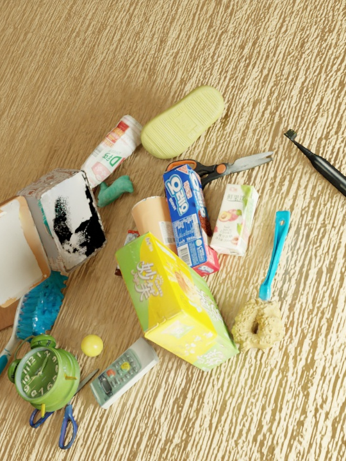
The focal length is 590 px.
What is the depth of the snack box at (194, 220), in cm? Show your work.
Edges: (177, 165), (202, 275)
Real span parallel to the image plane ≈ 20.5 cm
Span in pixels = √((202 − 177)² + (275 − 165)²) = 113 px
Distance from the camera = focal length × real span ÷ span in pixels = 590 × 20.5 ÷ 113 = 107.0 cm
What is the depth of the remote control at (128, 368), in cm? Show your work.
Edges: (95, 399), (152, 347)
Real span parallel to the image plane ≈ 13.6 cm
Span in pixels = √((152 − 95)² + (399 − 347)²) = 77 px
Distance from the camera = focal length × real span ÷ span in pixels = 590 × 13.6 ÷ 77 = 104.2 cm
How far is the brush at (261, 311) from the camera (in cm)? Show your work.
Edges: (277, 211), (271, 347)
Real span parallel to the image plane ≈ 22.2 cm
Span in pixels = √((277 − 271)² + (347 − 211)²) = 136 px
Distance from the camera = focal length × real span ÷ span in pixels = 590 × 22.2 ÷ 136 = 96.3 cm
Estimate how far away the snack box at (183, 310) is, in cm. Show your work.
Edges: (143, 234), (205, 370)
Real span parallel to the image plane ≈ 23.5 cm
Span in pixels = √((205 − 143)² + (370 − 234)²) = 149 px
Distance from the camera = focal length × real span ÷ span in pixels = 590 × 23.5 ÷ 149 = 93.1 cm
